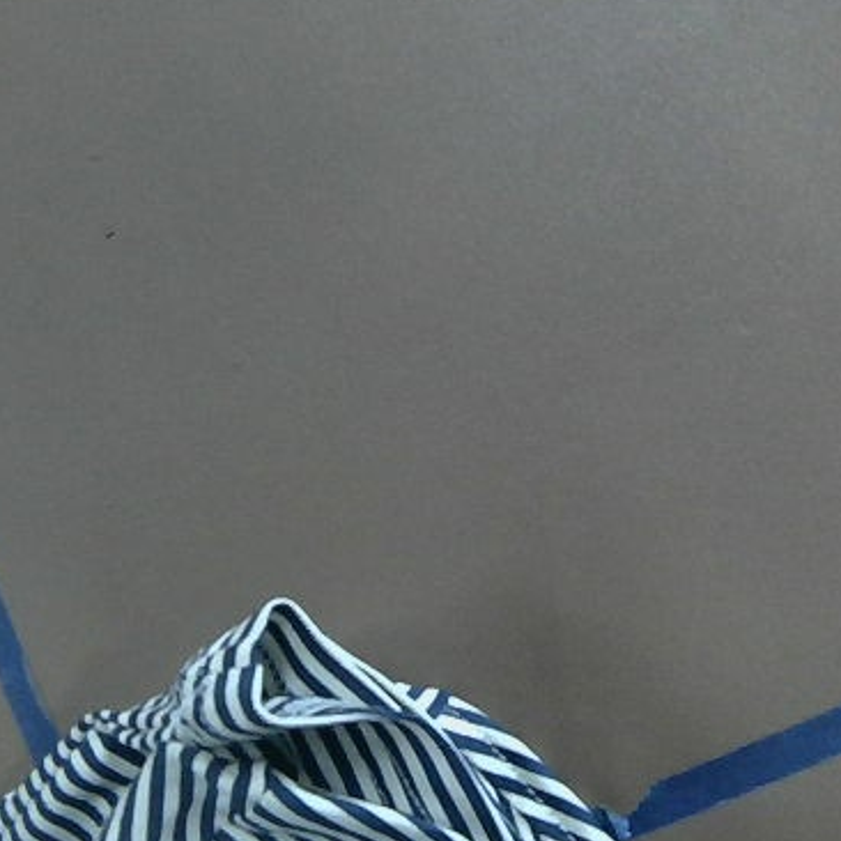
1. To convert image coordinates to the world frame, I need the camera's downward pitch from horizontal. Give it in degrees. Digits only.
75
